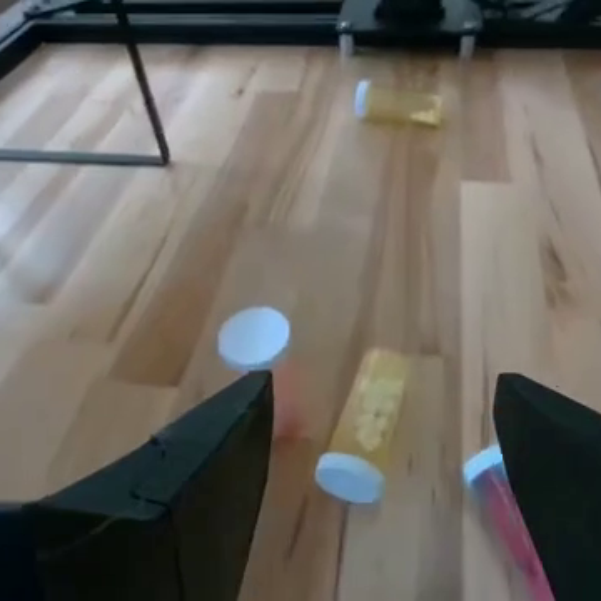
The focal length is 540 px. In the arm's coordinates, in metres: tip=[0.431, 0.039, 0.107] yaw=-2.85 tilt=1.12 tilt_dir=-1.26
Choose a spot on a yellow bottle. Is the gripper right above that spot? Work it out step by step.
Yellow bottle: at (351, 466)
Spot straight below the gripper: (392, 585)
Gap right in the image ≈ -0.014 m
Gap up in the image ≈ 0.034 m
Image right, in the arm's axes = (cos(yaw), sin(yaw)) = (cos(-2.85), sin(-2.85)) = (-0.958, -0.287)
Image up, in the arm's axes = (-sin(yaw), cos(yaw)) = (0.287, -0.958)
Move = gap right × image right + gap up × image up = -0.014 × (-0.958, -0.287) + 0.034 × (0.287, -0.958) = (0.023, -0.029) m
New position = tip + move = (0.431, 0.039) + (0.023, -0.029) = (0.454, 0.010) m
Length of the move = √(0.023² + (-0.029)²) = 0.037 m
Lined up (within 0.02 m)? 0.037 ≥ 0.02, so no
